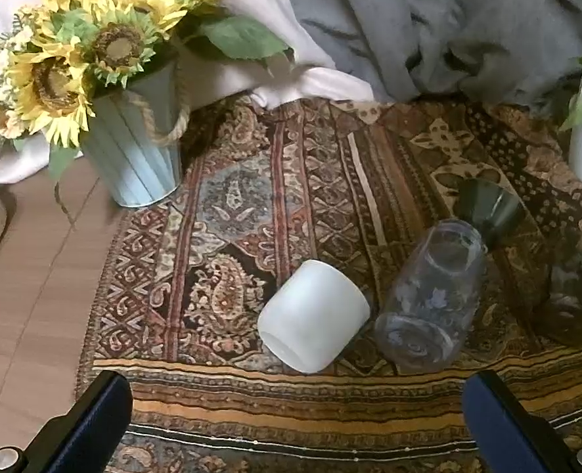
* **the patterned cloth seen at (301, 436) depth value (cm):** 27.1
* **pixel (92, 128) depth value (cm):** 36.9
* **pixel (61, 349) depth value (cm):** 33.9
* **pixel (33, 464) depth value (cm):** 6.0
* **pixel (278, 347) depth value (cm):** 28.6
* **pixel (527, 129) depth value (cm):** 51.0
